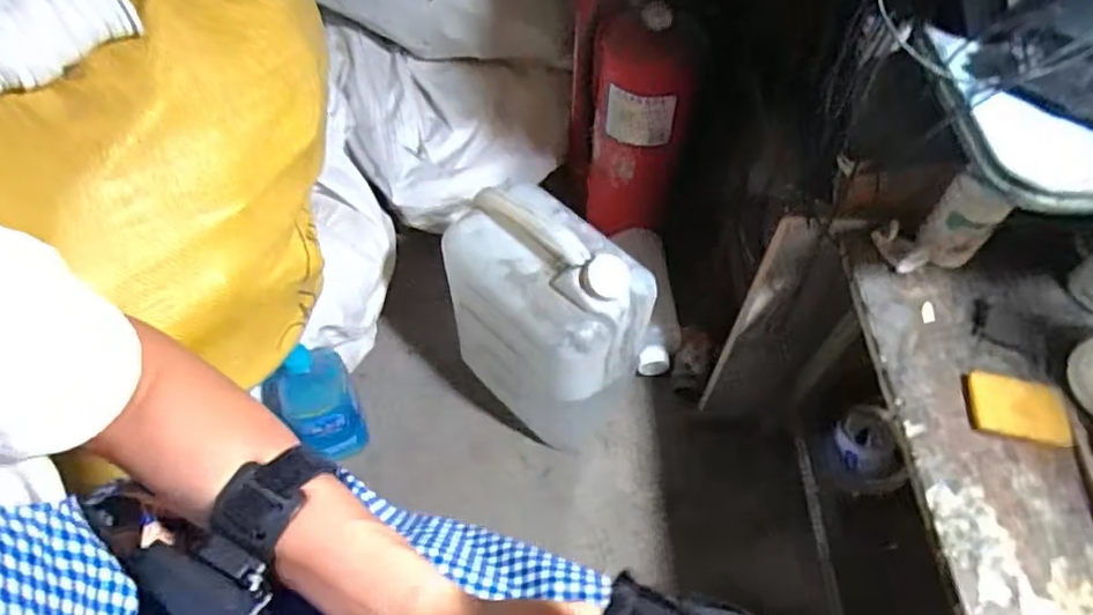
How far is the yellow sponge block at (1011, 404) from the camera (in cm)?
53.0
